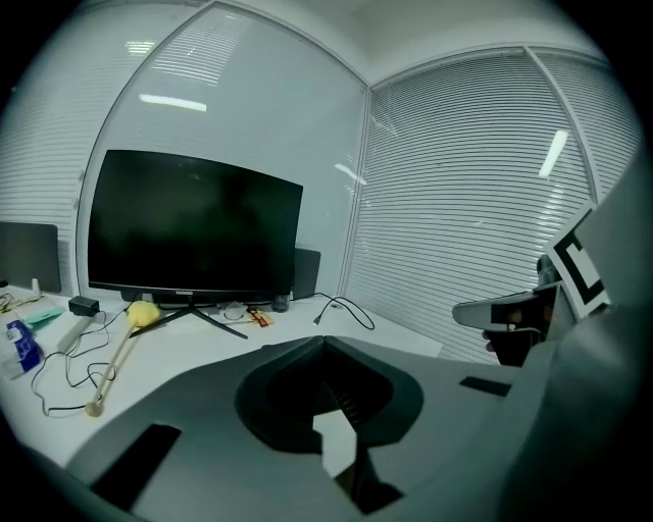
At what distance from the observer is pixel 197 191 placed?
292 millimetres

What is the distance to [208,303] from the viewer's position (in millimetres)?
457

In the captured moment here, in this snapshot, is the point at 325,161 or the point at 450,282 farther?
the point at 325,161

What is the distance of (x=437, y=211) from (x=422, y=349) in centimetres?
56.7

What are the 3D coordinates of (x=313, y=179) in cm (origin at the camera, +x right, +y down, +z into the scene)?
(-5.6, -40.6, 70.1)

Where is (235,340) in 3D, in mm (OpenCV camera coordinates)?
(-236, 204, 344)

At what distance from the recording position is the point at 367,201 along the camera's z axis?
85.9cm

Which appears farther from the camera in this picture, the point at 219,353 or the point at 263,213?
the point at 263,213

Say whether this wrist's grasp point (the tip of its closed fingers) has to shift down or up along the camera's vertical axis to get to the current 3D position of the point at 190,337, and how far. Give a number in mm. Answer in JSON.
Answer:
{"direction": "down", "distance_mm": 137}

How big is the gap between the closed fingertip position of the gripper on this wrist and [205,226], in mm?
396

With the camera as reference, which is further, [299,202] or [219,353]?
[299,202]

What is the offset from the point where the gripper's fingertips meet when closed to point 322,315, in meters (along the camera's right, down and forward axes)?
(-0.017, 0.162, 0.491)

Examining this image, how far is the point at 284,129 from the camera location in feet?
1.803

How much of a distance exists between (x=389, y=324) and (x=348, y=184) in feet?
2.580

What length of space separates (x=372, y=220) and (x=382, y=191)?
0.581 ft

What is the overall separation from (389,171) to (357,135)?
368 millimetres

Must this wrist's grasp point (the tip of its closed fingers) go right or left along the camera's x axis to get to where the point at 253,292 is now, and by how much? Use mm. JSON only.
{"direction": "left", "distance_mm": 213}

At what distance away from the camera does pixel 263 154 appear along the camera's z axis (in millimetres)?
528

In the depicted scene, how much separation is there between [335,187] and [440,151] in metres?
0.570

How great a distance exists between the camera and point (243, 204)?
36.5 centimetres

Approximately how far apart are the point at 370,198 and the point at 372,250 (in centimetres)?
31.2

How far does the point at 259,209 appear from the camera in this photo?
0.393m

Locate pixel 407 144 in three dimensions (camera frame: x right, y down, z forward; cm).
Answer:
(45.1, -64.9, 65.9)

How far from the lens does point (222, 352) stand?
289 mm

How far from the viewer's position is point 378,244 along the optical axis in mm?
801

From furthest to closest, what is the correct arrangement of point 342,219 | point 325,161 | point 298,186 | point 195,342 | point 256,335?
1. point 342,219
2. point 325,161
3. point 298,186
4. point 256,335
5. point 195,342

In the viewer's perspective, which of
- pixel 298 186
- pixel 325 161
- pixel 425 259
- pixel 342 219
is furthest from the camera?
pixel 342 219
